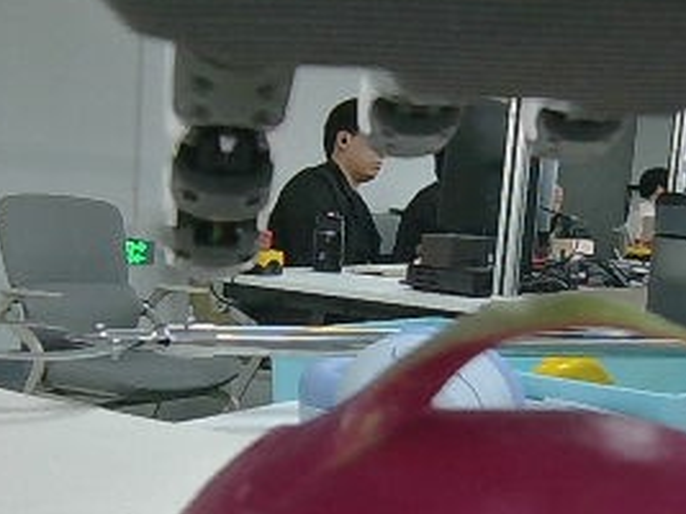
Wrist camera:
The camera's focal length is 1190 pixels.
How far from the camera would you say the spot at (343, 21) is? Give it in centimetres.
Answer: Roughly 9.7 centimetres from the viewpoint.
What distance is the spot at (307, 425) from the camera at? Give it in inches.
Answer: The camera is 6.5 inches from the spot at (307, 425).
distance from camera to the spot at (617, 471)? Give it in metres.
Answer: About 0.142 metres from the camera.
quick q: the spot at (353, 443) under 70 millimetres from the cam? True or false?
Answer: false
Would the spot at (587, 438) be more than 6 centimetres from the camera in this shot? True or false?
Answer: true
